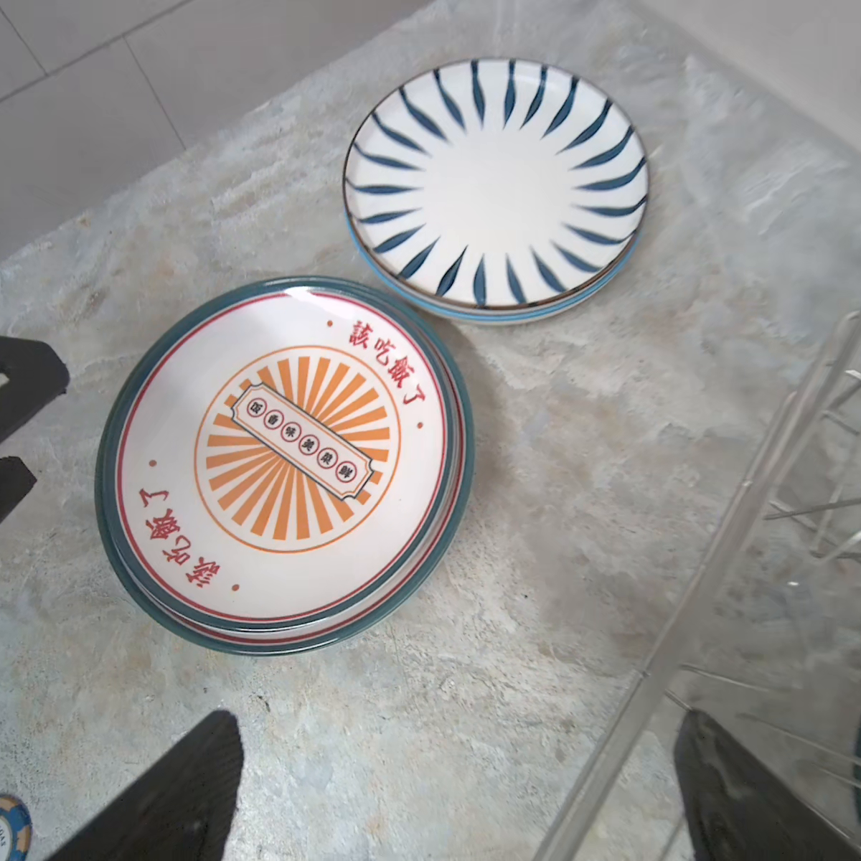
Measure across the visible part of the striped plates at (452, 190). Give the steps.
Actual size ≈ 20.3 cm
Opposite edges: (343, 190), (650, 190)
Size in pixels = 650 - 343 = 307 px
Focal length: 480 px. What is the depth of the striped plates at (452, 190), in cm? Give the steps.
Depth = focal length * actual size / size in pixels = 480 * 20.3 / 307 = 31.7 cm
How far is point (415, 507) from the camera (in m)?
0.25
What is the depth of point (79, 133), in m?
0.38
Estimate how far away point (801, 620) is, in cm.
25.5
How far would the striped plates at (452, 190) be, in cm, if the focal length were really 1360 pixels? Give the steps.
Depth = focal length * actual size / size in pixels = 1360 * 20.3 / 307 = 89.9 cm
